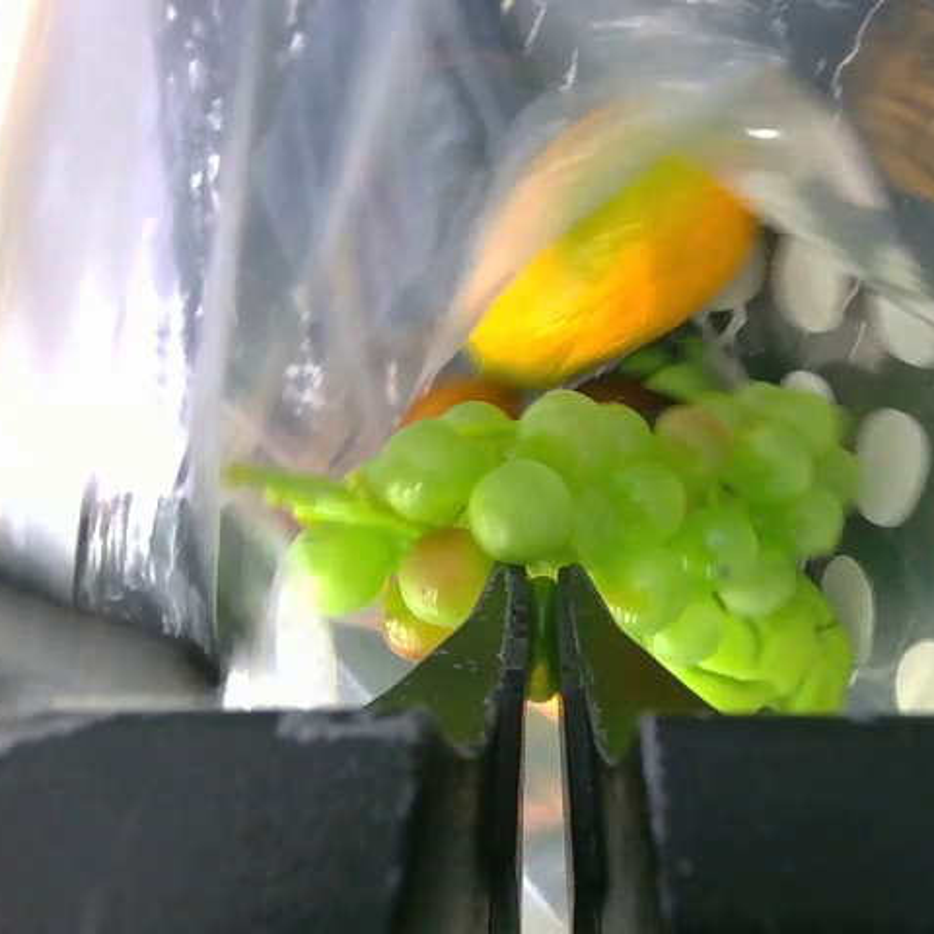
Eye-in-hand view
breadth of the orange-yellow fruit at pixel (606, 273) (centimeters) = 4.3
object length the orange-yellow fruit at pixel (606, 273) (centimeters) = 9.6
